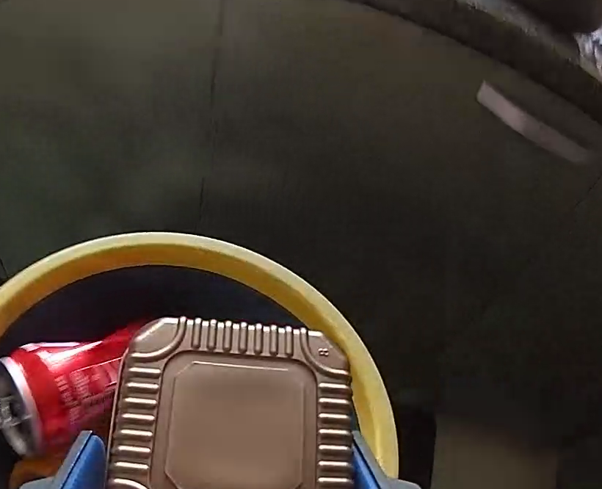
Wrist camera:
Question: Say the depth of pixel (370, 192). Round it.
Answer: About 50 cm.

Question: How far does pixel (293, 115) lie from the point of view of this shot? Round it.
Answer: About 45 cm.

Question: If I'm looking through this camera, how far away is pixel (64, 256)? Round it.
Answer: About 23 cm.

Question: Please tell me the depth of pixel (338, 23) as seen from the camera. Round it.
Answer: About 37 cm.

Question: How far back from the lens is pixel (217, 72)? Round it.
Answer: About 42 cm.

